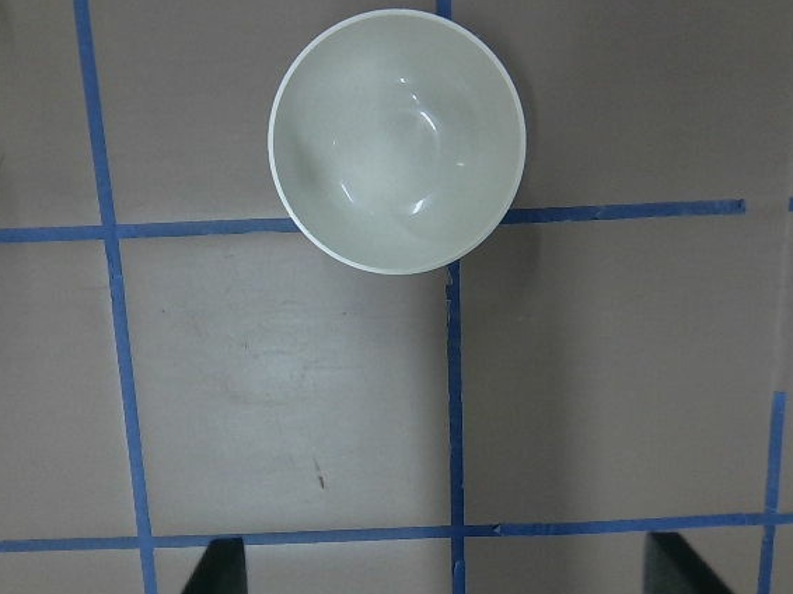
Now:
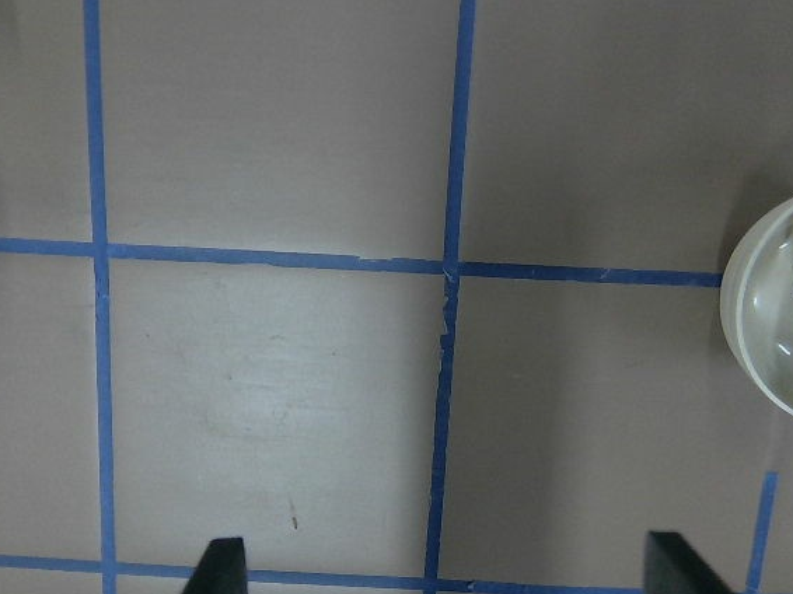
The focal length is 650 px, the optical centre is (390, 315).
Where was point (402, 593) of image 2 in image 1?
[431, 542]
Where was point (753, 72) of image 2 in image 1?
[725, 0]
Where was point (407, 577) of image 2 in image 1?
[434, 526]
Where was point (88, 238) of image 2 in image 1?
[98, 221]
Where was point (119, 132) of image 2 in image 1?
[118, 115]
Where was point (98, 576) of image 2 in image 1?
[136, 551]
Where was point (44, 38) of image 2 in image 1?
[38, 30]
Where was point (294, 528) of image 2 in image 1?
[321, 488]
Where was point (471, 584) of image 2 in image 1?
[497, 528]
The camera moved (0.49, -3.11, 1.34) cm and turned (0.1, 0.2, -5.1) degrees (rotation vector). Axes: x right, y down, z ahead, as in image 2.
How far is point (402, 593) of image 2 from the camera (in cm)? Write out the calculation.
In image 1: (431, 542)
Lens distortion: small
Corrected for the turn = (431, 542) rotated by (-0.1, -0.2, 5.1) degrees = (408, 546)
Parallax in y = 546 - 593 = -47 px
Pixels from centre = 546 - 315 = 231 px
Depth = (focal length · move down - pixels from centre · move ahead) / parallax = (650 · (-3.11) - 231 · 1.34) / (-47) = (-2021.5 - 309.54) / (-47) = -2331.04 / (-47) = 49.6 cm
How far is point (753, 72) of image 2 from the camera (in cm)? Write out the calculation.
In image 1: (725, 0)
Lens distortion: small
Corrected for the turn = (725, 0) rotated by (-0.1, -0.2, 5.1) degrees = (748, 33)
Parallax in y = 33 - 72 = -39 px
Pixels from centre = 33 - 315 = -282 px
Depth = (focal length · move down - pixels from centre · move ahead) / parallax = (650 · (-3.11) - (-282) · 1.34) / (-39) = (-2021.5 - (-377.88)) / (-39) = -1643.62 / (-39) = 42.1 cm
